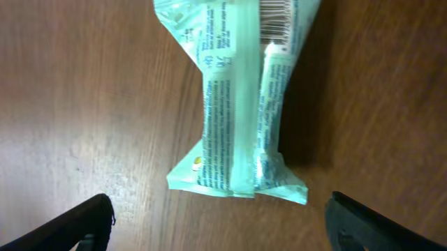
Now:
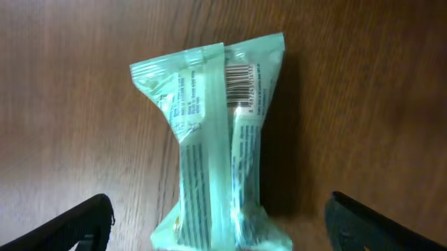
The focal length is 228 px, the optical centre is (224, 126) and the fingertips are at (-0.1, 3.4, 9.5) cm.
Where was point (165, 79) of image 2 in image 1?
[191, 11]
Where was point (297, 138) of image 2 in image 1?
[323, 87]
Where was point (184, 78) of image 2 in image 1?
[214, 10]
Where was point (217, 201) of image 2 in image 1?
[241, 141]
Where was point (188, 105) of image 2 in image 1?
[217, 39]
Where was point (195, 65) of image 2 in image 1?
out of view
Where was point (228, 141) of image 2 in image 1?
[257, 79]
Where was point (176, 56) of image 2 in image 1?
out of view
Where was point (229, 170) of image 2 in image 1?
[256, 110]
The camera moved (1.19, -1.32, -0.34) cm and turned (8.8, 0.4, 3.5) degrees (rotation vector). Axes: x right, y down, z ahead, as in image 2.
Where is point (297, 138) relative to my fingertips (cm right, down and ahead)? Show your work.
Same point in image 1: (323, 87)
Lens distortion: small
Corrected for the turn = (323, 87) rotated by (-8.8, -0.4, -3.5) degrees = (318, 117)
Shift in x = 318 − 297 = 21 px
Pixels from centre = 318 − 224 = 94 px
Depth = (focal length × move right − pixels from centre × move ahead) / shift = (228 × 1.19 − 94 × (-0.34)) / 21 = (271.32 − (-31.96)) / 21 = 303.28 / 21 = 14.4 cm
Right of the camera = (x − centre x) × depth / focal length = (297 − 224) × 14.4 / 228 = 4.6 cm
Down from the camera = (y − centre y) × depth / focal length = (138 − 126) × 14.4 / 228 = 0.8 cm
Offset = (right, down, depth) − fingertips = (4.6, 0.8, 14.4) − (-0.1, 3.4, 9.5) = (4.7, -2.6, 4.9) cm
Would the fingertips close on that exact spot? no
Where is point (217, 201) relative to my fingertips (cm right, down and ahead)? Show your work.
Same point in image 1: (241, 141)
Lens distortion: small
Corrected for the turn = (241, 141) rotated by (-8.8, -0.4, -3.5) degrees = (242, 176)
Shift in x = 242 − 217 = 25 px
Pixels from centre = 242 − 224 = 18 px
Depth = (focal length × move right − pixels from centre × move ahead) / shift = (228 × 1.19 − 18 × (-0.34)) / 25 = (271.32 − (-6.12)) / 25 = 277.44 / 25 = 11.1 cm
Right of the camera = (x − centre x) × depth / focal length = (217 − 224) × 11.1 / 228 = -0.3 cm
Down from the camera = (y − centre y) × depth / focal length = (201 − 126) × 11.1 / 228 = 3.7 cm
Offset = (right, down, depth) − fingertips = (-0.3, 3.7, 11.1) − (-0.1, 3.4, 9.5) = (-0.2, 0.3, 1.6) cm
Would the fingertips close on that exact spot? maybe
